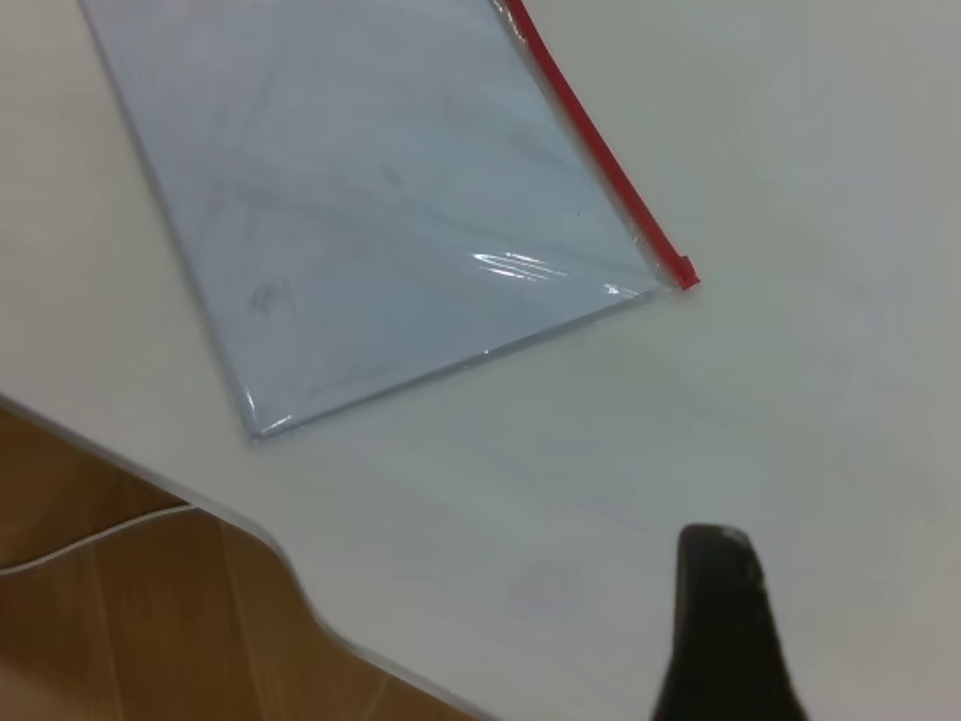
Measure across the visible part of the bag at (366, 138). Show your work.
Actual size ~ 23.2 cm
Edge pixels: (166, 218), (556, 64)
Apparent size = sqrt((556 - 166)**2 + (218 - 64)**2) = 419 px
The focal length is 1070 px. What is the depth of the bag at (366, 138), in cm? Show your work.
Distance from the camera = focal length * actual size / apparent size = 1070 * 23.2 / 419 = 59.2 cm
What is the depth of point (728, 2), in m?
0.664
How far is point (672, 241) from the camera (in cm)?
56.7
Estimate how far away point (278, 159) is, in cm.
56.4
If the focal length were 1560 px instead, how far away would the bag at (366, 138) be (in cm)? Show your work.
Distance from the camera = focal length * actual size / apparent size = 1560 * 23.2 / 419 = 86.4 cm
